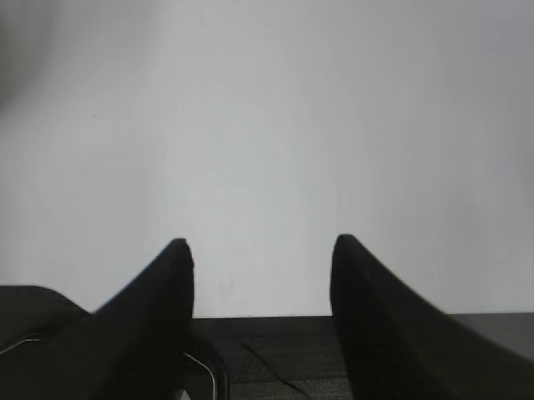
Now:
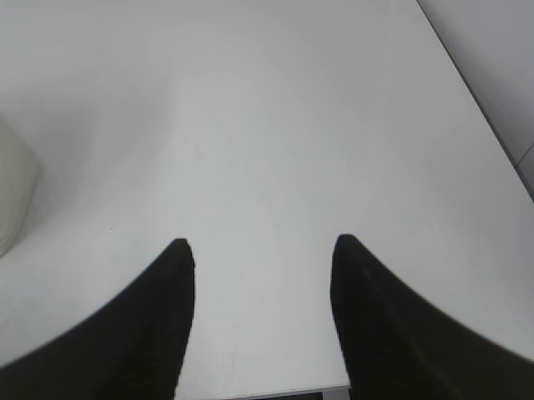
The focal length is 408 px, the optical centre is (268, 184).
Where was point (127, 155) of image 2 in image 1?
[102, 14]
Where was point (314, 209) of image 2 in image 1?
[336, 116]
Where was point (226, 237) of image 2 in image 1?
[227, 142]
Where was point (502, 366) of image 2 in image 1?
on the gripper
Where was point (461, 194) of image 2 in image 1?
[514, 114]
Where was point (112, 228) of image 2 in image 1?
[88, 116]
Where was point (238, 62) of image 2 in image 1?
out of view
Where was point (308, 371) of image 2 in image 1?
[307, 301]
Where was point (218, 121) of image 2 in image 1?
out of view
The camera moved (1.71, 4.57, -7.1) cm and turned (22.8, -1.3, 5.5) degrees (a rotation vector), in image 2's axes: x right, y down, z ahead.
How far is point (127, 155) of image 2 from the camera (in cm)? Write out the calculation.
Match in image 1: (102, 14)
Lens distortion: small
With the camera's turn undone = (102, 14) rotated by (-22.8, 1.3, -5.5) degrees = (117, 200)
Shift in y = 200 - 155 = 45 px
Pixels from centre = 200 - 184 = 16 px
Depth = (focal length * move down - pixels from centre * move ahead) / shift = (408 * 4.57 - 16 * (-7.1)) / 45 = (1864.56 - (-113.6)) / 45 = 1978.16 / 45 = 44.0 cm
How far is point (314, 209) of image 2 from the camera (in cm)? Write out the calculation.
Match in image 1: (336, 116)
Lens distortion: small
With the camera's turn undone = (336, 116) rotated by (-22.8, 1.3, -5.5) degrees = (347, 274)
Shift in y = 274 - 209 = 65 px
Pixels from centre = 274 - 184 = 90 px
Depth = (focal length * move down - pixels from centre * move ahead) / shift = (408 * 4.57 - 90 * (-7.1)) / 65 = (1864.56 - (-639)) / 65 = 2503.56 / 65 = 38.5 cm
